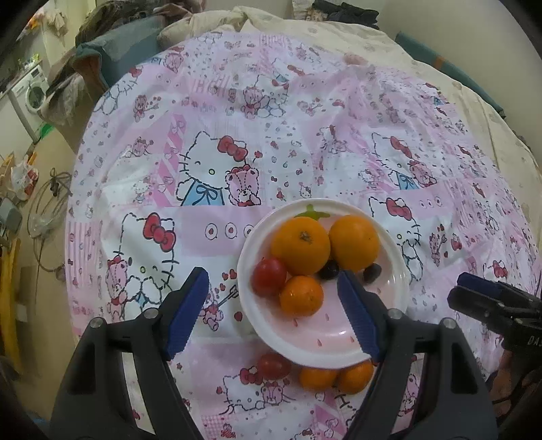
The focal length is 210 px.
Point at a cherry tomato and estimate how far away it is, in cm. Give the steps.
Position in the image: (269, 277)
Edge pixels: (254, 268), (282, 287)
Size in pixels = √((282 − 254)² + (287 − 268)²) = 34 px
Real size ≈ 3.3 cm
Depth = focal length × real size ÷ size in pixels = 210 × 3.3 ÷ 34 = 20.4 cm
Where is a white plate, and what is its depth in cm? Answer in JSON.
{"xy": [257, 322], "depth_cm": 17.4}
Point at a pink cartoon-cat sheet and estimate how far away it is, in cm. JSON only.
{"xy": [305, 129], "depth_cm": 32.4}
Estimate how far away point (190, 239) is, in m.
0.21
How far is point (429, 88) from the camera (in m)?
0.51
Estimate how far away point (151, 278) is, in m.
0.19
